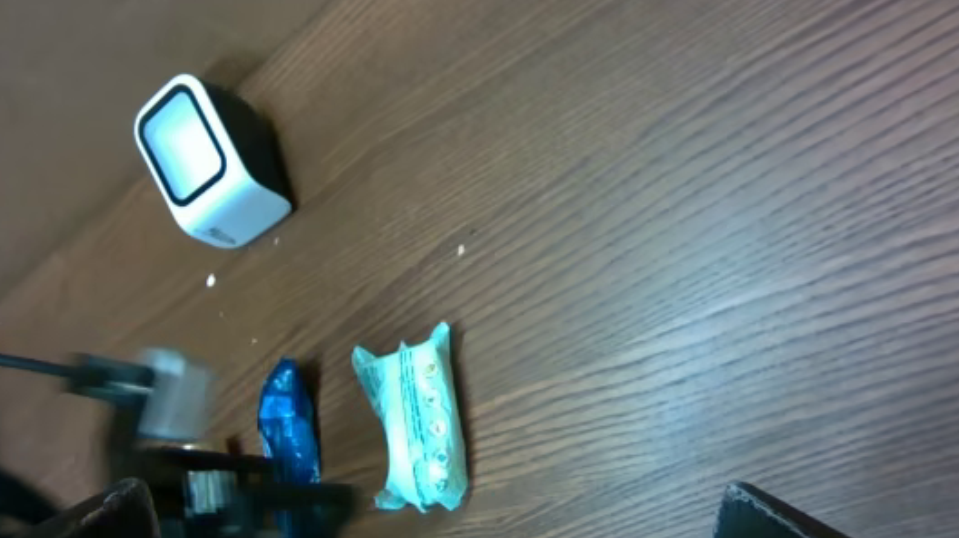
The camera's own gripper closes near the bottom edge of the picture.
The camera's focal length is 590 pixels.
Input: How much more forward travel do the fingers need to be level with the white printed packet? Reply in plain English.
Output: About 0.256 metres.
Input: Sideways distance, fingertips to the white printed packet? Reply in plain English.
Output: It's 0.018 metres left.
